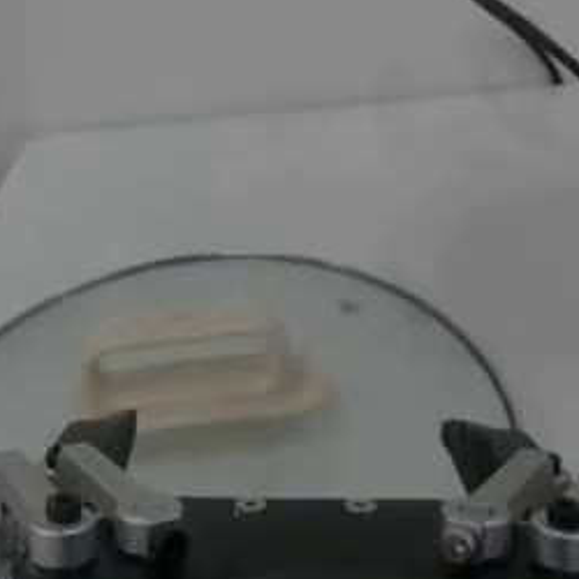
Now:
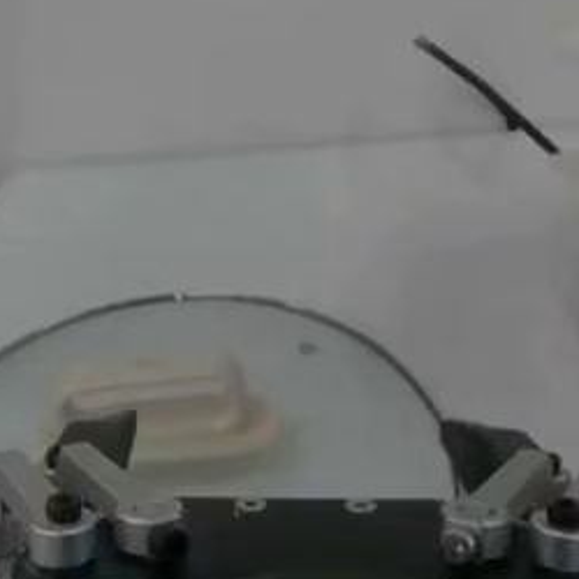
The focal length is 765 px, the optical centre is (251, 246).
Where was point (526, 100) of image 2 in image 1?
[572, 51]
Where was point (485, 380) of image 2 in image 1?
[543, 340]
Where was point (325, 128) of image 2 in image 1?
[358, 84]
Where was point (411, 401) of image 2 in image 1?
[464, 362]
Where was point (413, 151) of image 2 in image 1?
[452, 107]
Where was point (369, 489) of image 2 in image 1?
[424, 455]
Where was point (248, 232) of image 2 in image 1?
[281, 191]
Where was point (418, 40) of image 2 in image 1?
out of view
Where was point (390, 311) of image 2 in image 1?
[436, 269]
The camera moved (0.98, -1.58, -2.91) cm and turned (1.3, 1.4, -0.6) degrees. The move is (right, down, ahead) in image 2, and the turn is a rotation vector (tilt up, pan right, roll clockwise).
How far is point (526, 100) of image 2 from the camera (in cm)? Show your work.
Match in image 1: (572, 51)
Lens distortion: small
Without the rotation = (572, 51) rotated by (-1.3, -1.4, 0.6) degrees = (550, 74)
Parallax in y = 74 - 100 = -26 px
Pixels from centre = 74 - 246 = -172 px
Depth = (focal length × move down - pixels from centre × move ahead) / parallax = (765 × (-1.58) - (-172) × (-2.91)) / (-26) = (-1208.7 - 500.52) / (-26) = -1709.22 / (-26) = 65.7 cm
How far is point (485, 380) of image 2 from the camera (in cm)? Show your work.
Match in image 1: (543, 340)
Lens distortion: small
Without the rotation = (543, 340) rotated by (-1.3, -1.4, 0.6) degrees = (522, 360)
Parallax in x = 522 - 485 = 37 px
Pixels from centre = 522 - 251 = 271 px
Depth = (focal length × move right - pixels from centre × move ahead) / parallax = (765 × 0.98 - 271 × (-2.91)) / 37 = (749.7 - (-788.61)) / 37 = 1538.31 / 37 = 41.6 cm
